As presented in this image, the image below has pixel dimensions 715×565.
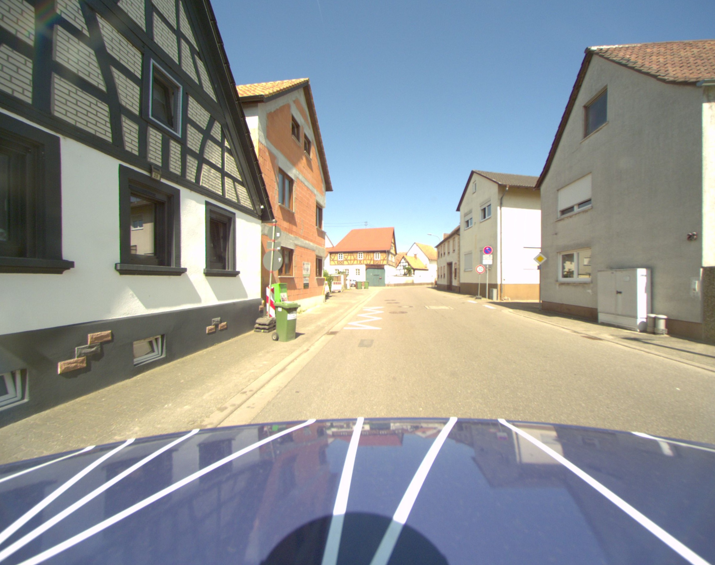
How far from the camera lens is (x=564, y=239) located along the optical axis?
1126cm

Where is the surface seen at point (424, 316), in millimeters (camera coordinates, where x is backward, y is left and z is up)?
(-11621, -2842, -1424)

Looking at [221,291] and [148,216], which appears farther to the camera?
[221,291]

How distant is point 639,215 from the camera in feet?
25.5

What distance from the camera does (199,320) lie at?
18.2ft

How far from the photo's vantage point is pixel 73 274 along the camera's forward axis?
3.45 meters

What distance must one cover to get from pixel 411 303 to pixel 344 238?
3787cm

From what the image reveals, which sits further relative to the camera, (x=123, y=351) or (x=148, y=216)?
(x=148, y=216)

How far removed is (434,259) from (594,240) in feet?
167

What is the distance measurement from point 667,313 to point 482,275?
14.3 meters

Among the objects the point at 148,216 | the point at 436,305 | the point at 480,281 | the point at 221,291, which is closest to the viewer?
the point at 148,216

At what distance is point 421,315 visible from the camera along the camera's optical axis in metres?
11.9

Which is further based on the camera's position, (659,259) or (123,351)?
(659,259)

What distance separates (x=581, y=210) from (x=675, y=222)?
4017 mm

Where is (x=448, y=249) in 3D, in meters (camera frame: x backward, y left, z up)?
(-32.46, -10.81, 3.91)

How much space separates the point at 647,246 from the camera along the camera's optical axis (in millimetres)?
7505

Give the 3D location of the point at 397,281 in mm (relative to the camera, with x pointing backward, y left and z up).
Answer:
(-48927, -7208, 96)

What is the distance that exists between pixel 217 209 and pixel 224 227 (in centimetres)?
46

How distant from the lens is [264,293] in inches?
370

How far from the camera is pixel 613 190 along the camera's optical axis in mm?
8683

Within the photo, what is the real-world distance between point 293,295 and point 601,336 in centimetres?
1057

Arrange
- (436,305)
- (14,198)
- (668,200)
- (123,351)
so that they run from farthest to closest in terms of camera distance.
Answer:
(436,305), (668,200), (123,351), (14,198)

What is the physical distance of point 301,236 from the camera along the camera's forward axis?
41.4 feet
